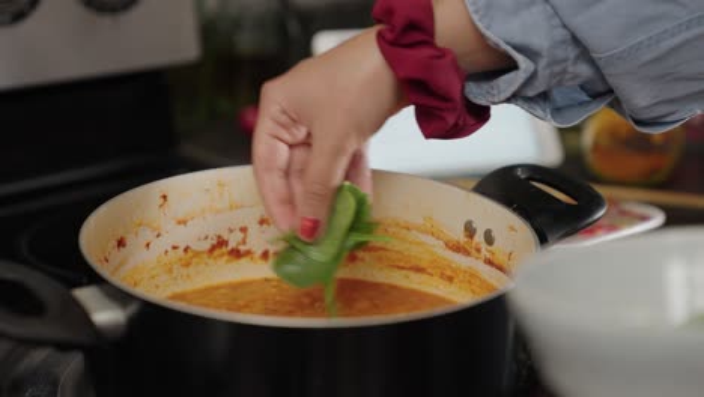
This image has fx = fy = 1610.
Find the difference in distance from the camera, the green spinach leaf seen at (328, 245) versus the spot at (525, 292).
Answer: 0.258 m
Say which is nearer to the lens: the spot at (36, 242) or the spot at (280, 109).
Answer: The spot at (280, 109)
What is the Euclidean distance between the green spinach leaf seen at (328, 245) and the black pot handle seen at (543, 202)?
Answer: 0.116 m
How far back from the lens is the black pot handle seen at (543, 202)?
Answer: 0.832 m
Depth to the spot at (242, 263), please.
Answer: 0.951 m
